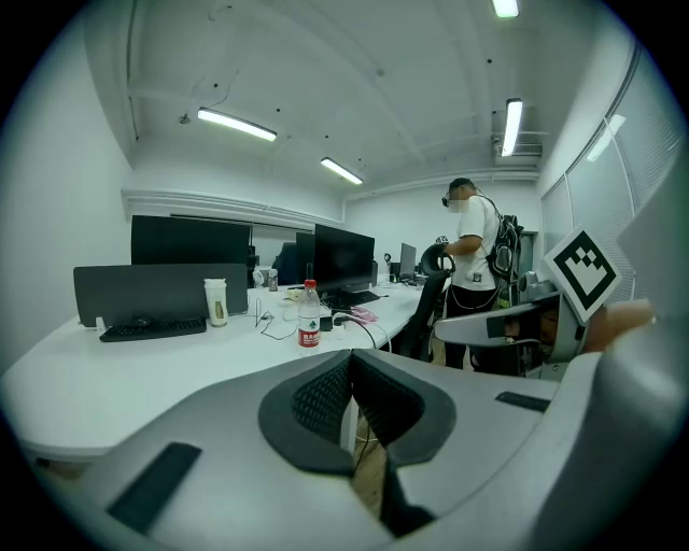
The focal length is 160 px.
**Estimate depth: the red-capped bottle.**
43.3 centimetres

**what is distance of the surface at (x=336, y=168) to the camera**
285.7 centimetres

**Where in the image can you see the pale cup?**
(x=215, y=302)

